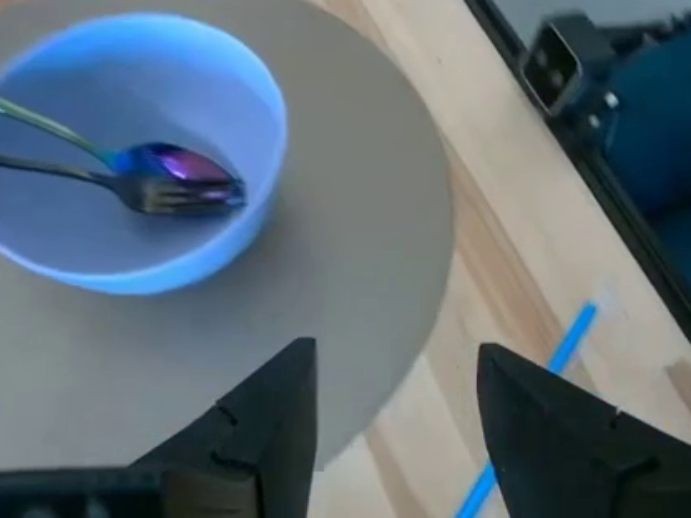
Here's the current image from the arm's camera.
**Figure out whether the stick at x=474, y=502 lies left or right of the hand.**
right

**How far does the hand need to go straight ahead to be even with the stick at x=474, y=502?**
~0.123 m

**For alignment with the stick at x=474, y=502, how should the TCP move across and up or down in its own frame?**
0.051 m right / 0.152 m down

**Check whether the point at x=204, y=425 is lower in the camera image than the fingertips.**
yes

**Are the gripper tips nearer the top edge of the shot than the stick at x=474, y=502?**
yes

